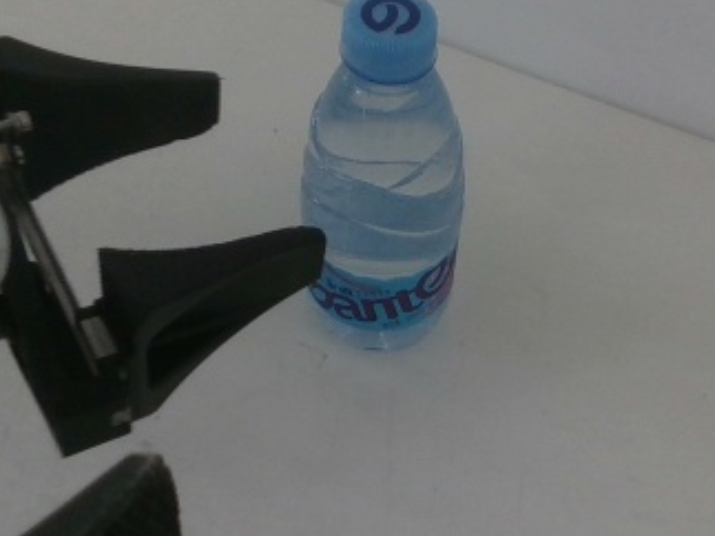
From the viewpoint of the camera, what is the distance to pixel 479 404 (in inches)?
17.04

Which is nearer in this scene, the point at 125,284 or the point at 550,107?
the point at 125,284

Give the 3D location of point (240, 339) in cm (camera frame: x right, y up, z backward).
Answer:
(-5.2, -3.2, -44.6)

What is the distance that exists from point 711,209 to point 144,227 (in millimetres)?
286

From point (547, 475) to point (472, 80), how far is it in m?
0.241

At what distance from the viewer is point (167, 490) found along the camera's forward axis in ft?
0.380

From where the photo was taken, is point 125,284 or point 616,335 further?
point 616,335

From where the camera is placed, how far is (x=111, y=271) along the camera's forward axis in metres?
0.258

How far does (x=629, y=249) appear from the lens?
49.1 centimetres

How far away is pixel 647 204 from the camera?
510 mm

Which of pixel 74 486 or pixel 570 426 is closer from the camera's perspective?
pixel 74 486

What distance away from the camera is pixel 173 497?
119 millimetres

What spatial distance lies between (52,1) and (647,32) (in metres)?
0.328

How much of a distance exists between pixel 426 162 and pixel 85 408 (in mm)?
163

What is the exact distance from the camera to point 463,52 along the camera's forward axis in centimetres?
57.0

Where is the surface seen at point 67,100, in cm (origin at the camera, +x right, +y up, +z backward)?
(-8.6, 5.0, -30.6)

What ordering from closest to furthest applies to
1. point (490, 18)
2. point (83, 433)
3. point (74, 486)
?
point (83, 433) → point (74, 486) → point (490, 18)

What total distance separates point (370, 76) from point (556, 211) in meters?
0.197

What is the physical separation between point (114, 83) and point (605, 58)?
0.995 feet

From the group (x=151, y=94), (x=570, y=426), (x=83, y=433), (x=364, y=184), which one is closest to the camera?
(x=83, y=433)

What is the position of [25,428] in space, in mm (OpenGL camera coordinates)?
(-133, -65, -414)

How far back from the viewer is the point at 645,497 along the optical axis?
16.14 inches

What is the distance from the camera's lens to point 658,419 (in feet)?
1.421
